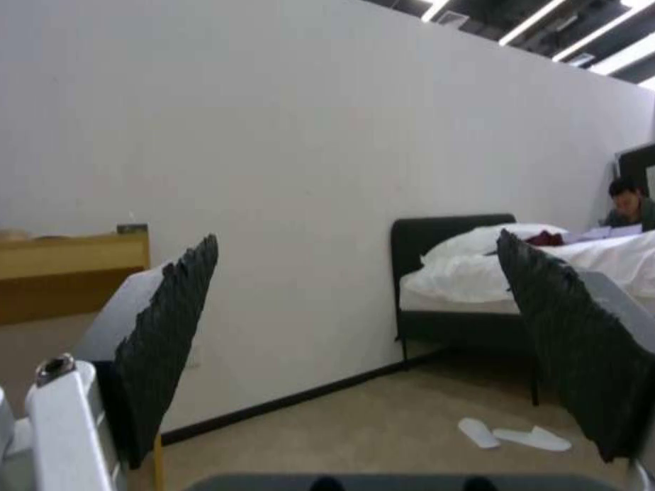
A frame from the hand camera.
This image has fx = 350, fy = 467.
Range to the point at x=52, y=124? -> I'd say 1655mm.
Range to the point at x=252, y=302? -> I'd say 2040mm.
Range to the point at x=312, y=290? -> I'd say 2203mm.
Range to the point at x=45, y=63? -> I'd say 1663mm.
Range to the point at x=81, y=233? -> I'd say 1682mm.
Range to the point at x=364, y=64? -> I'd say 2443mm.
